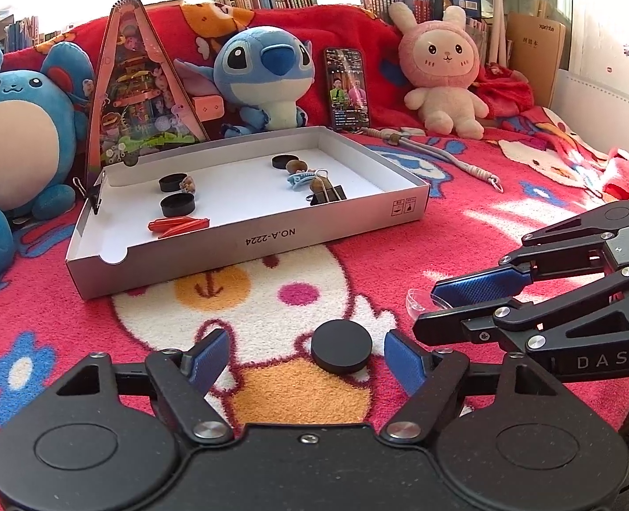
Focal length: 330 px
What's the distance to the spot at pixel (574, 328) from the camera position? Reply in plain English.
Roughly 3.5 in.
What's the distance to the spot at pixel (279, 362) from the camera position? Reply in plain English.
Roughly 6.6 in.
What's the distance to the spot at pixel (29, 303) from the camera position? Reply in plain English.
Roughly 7.3 in.
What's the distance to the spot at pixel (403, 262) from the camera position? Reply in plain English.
Roughly 9.7 in.
